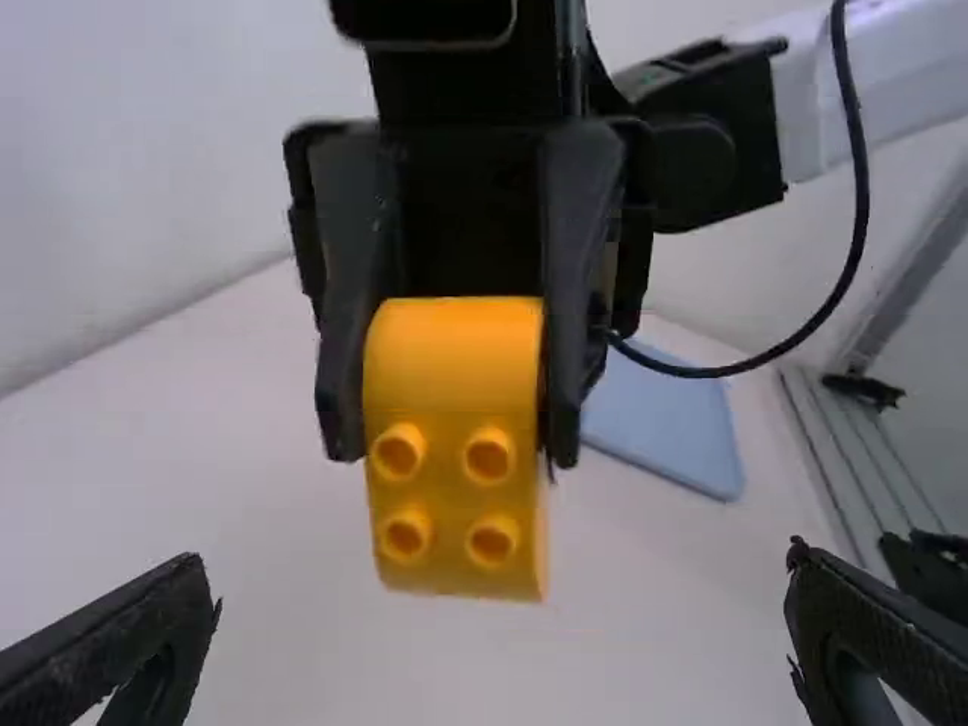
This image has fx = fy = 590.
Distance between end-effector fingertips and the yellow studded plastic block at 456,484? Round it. 2 cm, roughly.
